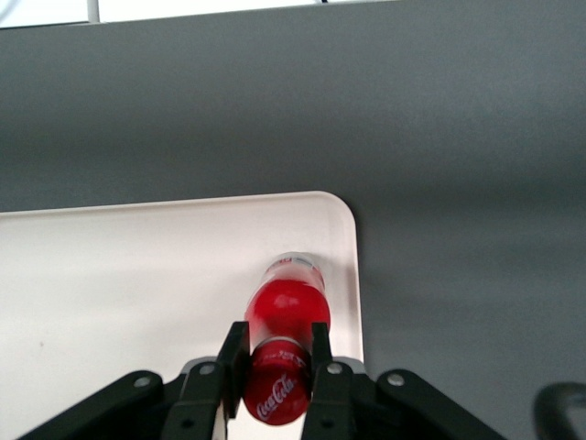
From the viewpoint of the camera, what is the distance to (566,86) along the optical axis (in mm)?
322

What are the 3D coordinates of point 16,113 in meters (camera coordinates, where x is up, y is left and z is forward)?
(0.103, 0.271, 0.337)

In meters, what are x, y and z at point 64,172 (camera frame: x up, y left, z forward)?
(0.046, 0.223, 0.335)

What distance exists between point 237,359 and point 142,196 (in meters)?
0.25

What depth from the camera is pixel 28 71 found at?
1.107ft

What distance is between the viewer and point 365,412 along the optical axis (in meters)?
0.10

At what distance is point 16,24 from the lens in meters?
0.34

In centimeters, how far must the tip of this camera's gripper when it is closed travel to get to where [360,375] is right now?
5.4

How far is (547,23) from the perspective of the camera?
1.059 ft

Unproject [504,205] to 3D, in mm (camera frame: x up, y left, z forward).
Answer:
(13, -191, 322)

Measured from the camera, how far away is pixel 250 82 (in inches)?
13.00

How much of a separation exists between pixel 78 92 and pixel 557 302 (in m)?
0.49

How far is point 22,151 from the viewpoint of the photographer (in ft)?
1.10

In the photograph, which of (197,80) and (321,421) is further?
(197,80)

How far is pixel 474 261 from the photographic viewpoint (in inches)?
12.71

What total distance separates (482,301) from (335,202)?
0.534 ft

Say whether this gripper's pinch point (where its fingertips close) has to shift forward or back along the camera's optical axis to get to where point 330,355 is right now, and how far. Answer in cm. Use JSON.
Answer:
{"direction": "back", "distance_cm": 3.5}

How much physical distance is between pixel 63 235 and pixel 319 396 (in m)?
0.33

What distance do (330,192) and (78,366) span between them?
0.952 feet

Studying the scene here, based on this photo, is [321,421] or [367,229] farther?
[367,229]

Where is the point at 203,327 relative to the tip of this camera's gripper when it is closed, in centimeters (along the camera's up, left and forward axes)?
(-4.7, 7.8, 17.4)

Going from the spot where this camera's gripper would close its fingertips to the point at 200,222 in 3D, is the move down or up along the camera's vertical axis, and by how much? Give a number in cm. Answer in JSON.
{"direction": "up", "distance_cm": 5.2}

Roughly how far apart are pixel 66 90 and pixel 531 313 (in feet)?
1.59

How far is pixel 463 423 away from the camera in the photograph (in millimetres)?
83
